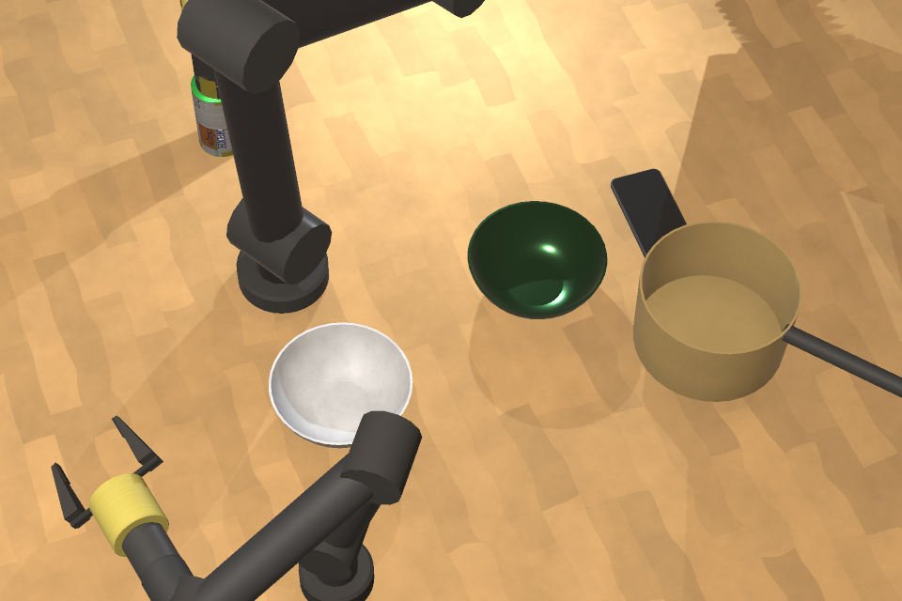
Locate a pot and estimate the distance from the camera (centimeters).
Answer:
[726,312], 238.1 centimeters

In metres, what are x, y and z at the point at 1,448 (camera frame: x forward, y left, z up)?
(2.257, 0.550, -0.181)

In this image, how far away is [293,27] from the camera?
1977 millimetres

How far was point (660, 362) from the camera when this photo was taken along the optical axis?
2.288m

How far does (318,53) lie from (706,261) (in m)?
0.645

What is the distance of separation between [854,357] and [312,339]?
0.661 m

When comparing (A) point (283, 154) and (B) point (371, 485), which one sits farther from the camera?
(A) point (283, 154)

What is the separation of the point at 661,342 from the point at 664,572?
0.920 ft

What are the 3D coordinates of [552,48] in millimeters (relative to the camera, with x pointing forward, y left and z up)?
(2639, -146, 361)

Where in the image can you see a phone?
(647,207)

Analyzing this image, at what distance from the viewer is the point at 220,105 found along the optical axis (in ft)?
7.959

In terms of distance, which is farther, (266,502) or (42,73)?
(42,73)

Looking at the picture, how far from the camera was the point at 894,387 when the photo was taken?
85.15 inches

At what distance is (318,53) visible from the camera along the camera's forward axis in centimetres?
262.7

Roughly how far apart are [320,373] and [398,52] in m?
0.555

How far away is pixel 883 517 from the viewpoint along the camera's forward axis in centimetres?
222.0

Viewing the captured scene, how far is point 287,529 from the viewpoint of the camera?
73.85 inches

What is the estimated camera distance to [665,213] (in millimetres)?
2465

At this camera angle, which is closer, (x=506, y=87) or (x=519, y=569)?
(x=519, y=569)
